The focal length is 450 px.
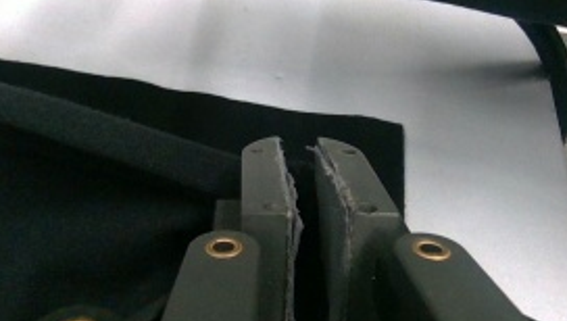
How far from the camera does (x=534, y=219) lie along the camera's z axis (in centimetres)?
17.5

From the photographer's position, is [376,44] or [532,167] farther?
[376,44]

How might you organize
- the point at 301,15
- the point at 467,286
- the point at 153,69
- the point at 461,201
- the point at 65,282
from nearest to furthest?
1. the point at 467,286
2. the point at 65,282
3. the point at 461,201
4. the point at 153,69
5. the point at 301,15

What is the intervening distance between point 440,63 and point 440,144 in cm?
4.4

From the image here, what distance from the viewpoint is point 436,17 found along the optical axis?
8.84 inches

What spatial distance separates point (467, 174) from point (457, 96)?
0.04 metres

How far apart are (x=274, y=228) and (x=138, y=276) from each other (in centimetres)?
5.5

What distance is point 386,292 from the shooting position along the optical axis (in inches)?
2.98

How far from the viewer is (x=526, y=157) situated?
0.19 m

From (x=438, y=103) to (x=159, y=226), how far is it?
0.13 m

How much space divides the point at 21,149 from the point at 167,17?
97mm

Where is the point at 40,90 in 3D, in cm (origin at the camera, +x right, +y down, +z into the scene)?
(-10.4, -3.0, 18.7)

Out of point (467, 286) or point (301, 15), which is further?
point (301, 15)

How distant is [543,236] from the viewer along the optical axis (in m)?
0.17

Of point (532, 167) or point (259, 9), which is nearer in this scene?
point (532, 167)

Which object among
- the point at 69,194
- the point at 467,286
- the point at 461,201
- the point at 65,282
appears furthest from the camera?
the point at 461,201

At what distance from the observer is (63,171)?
0.14m

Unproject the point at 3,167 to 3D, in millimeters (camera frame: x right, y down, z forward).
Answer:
(-94, 2, 145)

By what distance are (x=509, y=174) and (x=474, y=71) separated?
52mm

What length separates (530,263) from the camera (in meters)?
0.17

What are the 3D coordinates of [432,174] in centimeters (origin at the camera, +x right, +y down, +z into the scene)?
(5.8, 0.5, 18.1)

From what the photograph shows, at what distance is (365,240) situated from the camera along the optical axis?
0.271 ft

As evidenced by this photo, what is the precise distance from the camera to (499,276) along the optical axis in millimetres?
164
